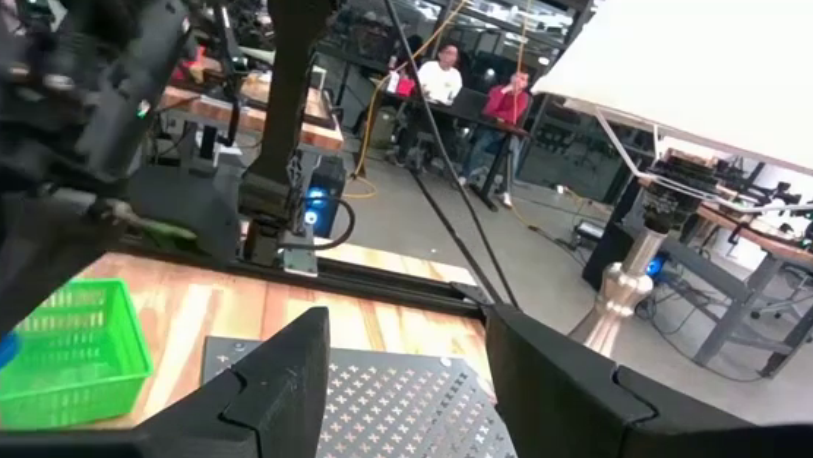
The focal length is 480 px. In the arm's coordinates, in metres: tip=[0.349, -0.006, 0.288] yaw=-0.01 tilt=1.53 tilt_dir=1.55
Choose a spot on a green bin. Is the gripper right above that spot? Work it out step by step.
Green bin: at (51, 398)
Going straight down, the gripper lands: below the image
Error right in the image ≈ -0.195 m
Error up in the image ≈ 0.189 m
Image right, in the arm's axes = (cos(yaw), sin(yaw)) = (cos(-0.01), sin(-0.01)) = (1.000, -0.010)
Image up, in the arm's axes = (-sin(yaw), cos(yaw)) = (0.010, 1.000)
Move = error right × image right + error up × image up = -0.195 × (1.000, -0.010) + 0.189 × (0.010, 1.000) = (-0.193, 0.191) m
Goal = tip + move = (0.349, -0.006) + (-0.193, 0.191) = (0.156, 0.185) m
Distance to move = √((-0.193)² + 0.191²) = 0.272 m
Lined up (within 0.02 m)? 0.272 ≥ 0.02, so no
